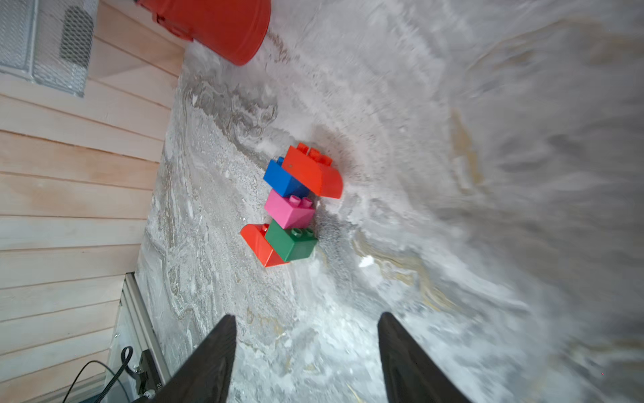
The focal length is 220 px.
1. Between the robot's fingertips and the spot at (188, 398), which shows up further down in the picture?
the spot at (188, 398)
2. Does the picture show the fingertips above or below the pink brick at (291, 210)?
below
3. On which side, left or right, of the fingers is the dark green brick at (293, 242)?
left
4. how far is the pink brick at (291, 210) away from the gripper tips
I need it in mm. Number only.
94
